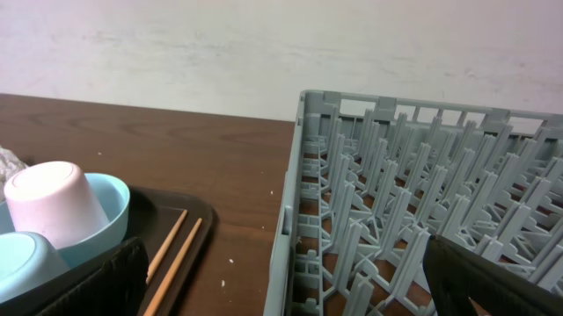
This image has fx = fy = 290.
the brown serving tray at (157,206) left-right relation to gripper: left
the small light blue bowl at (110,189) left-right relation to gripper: left
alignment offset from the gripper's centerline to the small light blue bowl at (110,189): left 19.6 cm / down 9.9 cm
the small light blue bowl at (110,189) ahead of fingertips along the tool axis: 20.9 cm
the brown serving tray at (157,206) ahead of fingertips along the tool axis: 22.3 cm
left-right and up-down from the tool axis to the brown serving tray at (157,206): left 15.3 cm / down 13.2 cm
